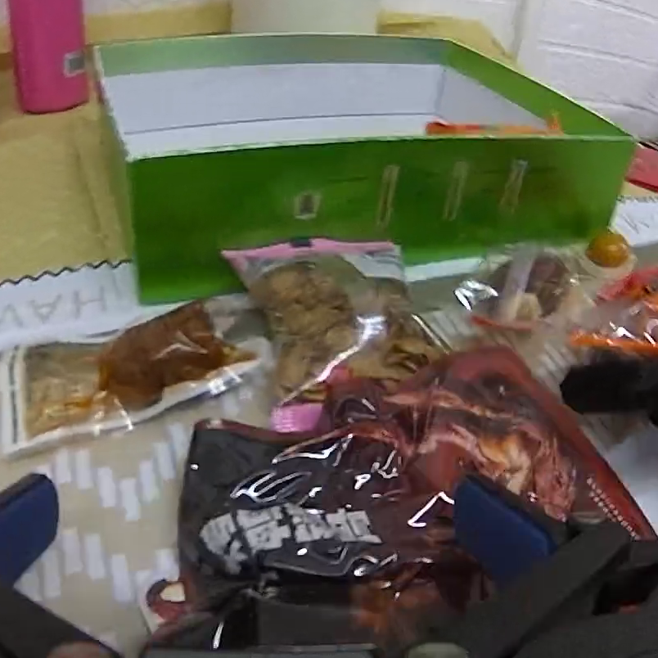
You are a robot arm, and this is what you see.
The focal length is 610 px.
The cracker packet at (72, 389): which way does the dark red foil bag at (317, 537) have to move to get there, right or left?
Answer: left
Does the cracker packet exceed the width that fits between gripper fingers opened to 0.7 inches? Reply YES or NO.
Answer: YES
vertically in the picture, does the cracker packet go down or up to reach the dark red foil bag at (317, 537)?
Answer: down
